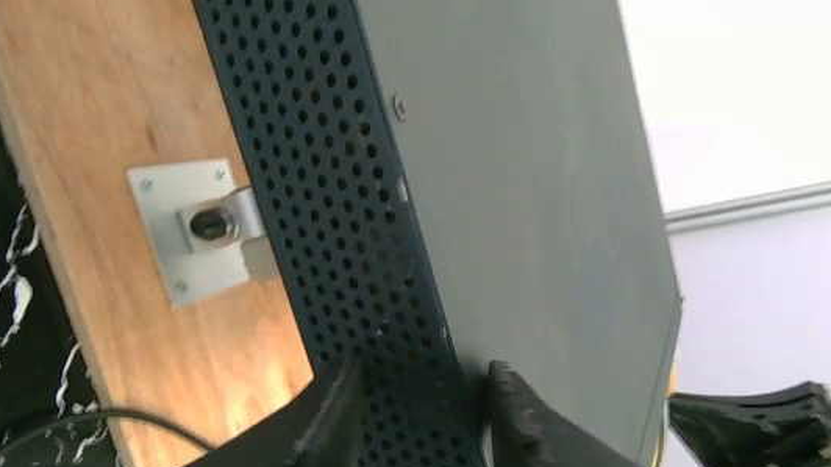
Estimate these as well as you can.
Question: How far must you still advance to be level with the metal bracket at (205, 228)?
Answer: ~8.8 inches

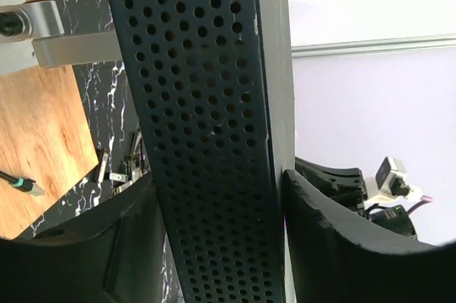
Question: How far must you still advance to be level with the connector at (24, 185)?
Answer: ~4.2 inches

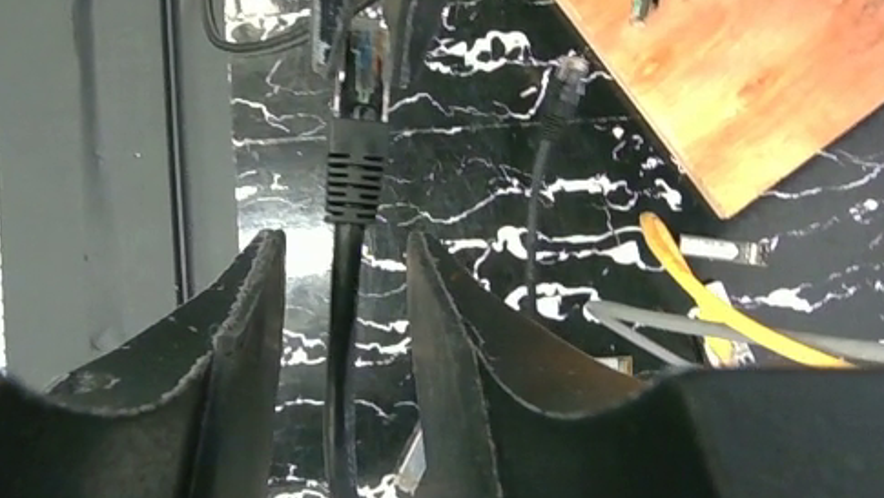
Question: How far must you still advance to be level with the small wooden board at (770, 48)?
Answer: ~10.5 inches

